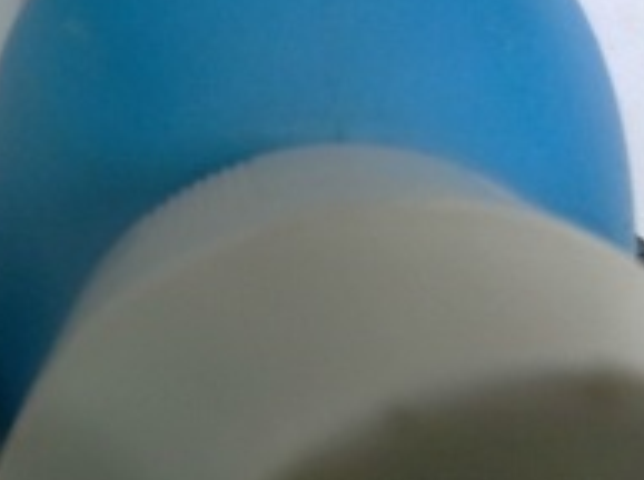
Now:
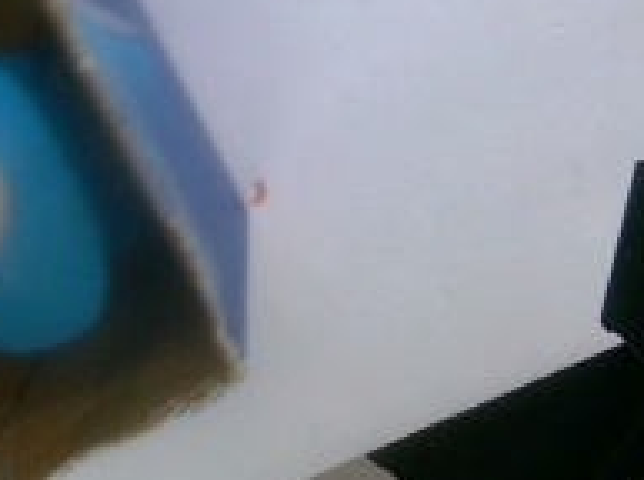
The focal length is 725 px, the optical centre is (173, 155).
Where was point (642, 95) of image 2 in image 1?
out of view
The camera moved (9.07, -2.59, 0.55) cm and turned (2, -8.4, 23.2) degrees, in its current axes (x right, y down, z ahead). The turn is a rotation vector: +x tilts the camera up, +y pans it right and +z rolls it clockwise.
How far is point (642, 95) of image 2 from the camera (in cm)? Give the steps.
Match in image 1: out of view, so can't triangulate
Estimated depth ~ 31.7 cm
